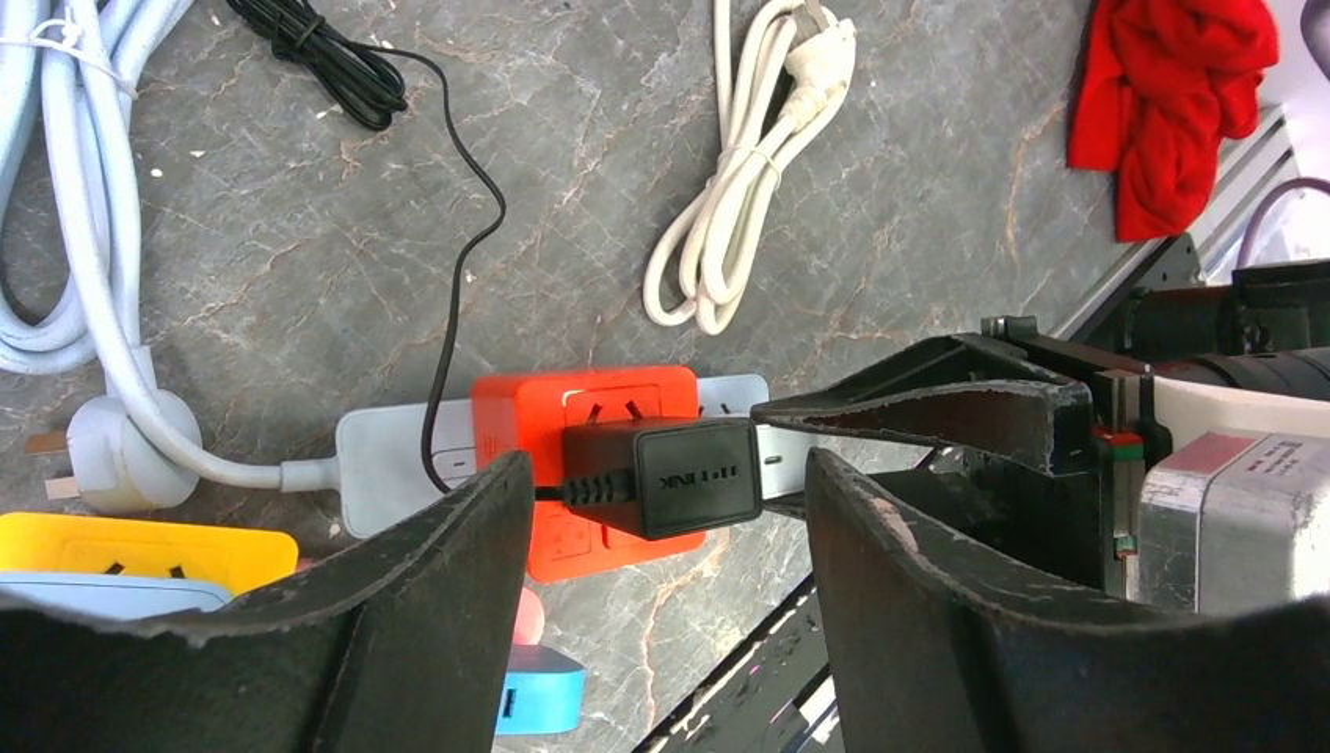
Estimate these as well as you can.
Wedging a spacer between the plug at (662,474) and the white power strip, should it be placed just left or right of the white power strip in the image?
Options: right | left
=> right
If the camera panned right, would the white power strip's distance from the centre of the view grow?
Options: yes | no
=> yes
